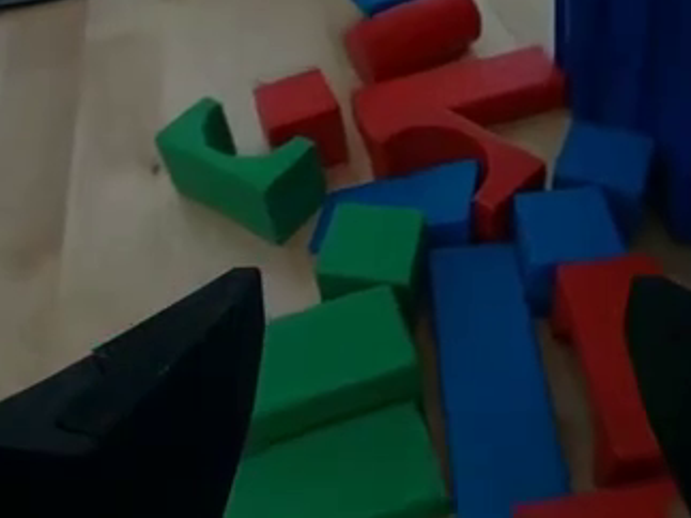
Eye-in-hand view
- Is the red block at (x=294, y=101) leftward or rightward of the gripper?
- left
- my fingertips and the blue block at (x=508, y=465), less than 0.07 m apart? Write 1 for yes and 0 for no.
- 0
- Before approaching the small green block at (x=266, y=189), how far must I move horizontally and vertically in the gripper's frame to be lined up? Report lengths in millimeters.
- left 50 mm, down 34 mm
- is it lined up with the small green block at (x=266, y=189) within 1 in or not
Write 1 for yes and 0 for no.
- 0
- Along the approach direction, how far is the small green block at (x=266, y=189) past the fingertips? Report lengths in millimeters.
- 136 mm
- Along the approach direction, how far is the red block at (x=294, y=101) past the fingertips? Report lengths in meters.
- 0.177 m
